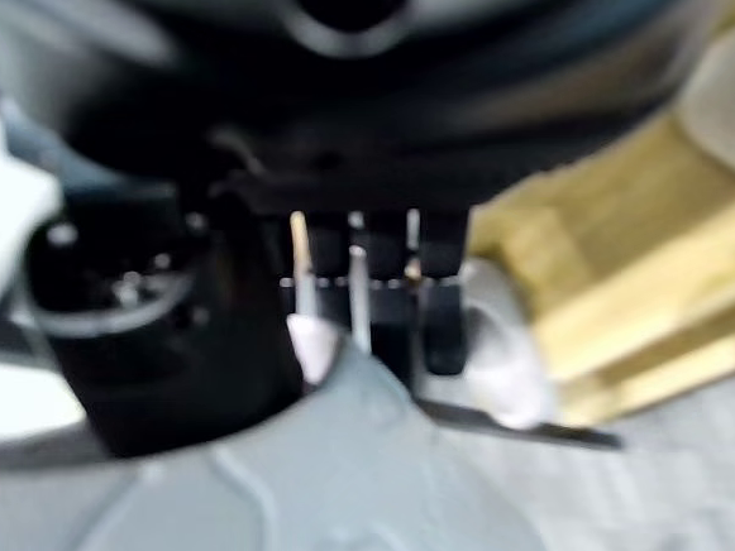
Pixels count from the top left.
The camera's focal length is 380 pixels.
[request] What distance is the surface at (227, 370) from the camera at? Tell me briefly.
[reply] Looks like 2.5 inches.
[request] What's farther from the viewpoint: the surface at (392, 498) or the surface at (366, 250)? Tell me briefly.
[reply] The farther one is the surface at (366, 250).
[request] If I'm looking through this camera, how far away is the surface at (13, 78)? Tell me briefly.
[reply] Close to 1.8 inches.
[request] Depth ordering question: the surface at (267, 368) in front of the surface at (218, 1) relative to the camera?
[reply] no
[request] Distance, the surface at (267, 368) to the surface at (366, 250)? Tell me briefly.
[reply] Just about 2.8 inches.
